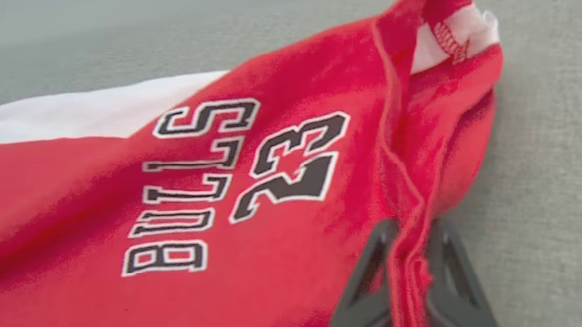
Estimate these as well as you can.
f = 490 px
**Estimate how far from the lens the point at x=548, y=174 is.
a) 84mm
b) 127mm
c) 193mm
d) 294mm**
b)

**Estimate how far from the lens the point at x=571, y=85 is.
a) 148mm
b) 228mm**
a)

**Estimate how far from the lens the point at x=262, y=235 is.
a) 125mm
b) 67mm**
a)

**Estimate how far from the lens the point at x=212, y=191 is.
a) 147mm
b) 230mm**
a)

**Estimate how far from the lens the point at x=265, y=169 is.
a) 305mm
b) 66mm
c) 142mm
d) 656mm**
c)

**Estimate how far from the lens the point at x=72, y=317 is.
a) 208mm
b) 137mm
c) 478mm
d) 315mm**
b)

